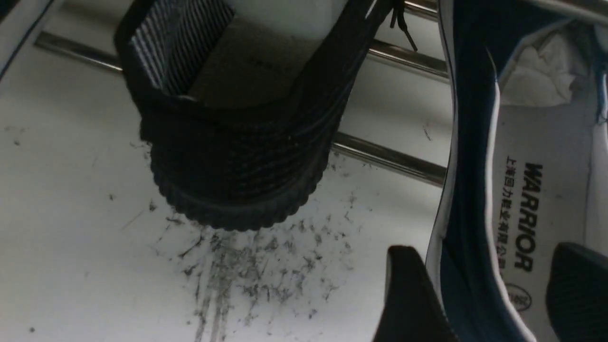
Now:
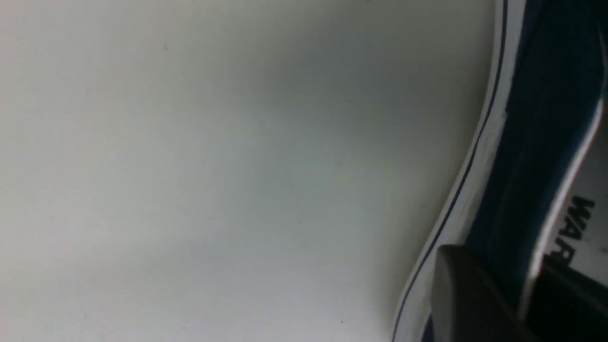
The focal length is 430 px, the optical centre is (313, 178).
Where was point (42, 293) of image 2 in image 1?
out of view
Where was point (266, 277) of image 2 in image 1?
out of view
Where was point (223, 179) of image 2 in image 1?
out of view
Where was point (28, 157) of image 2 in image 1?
out of view
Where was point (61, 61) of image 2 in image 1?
out of view
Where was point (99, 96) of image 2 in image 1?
out of view
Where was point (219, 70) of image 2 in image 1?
out of view
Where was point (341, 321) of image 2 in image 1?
out of view
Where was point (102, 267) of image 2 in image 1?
out of view
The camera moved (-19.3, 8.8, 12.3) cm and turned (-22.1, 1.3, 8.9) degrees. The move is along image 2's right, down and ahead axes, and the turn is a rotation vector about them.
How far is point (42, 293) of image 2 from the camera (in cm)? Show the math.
Same point in image 1: out of view, so can't triangulate
Depth ≈ 17.1 cm
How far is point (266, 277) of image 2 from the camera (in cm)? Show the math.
Same point in image 1: out of view, so can't triangulate
Depth ≈ 17.5 cm
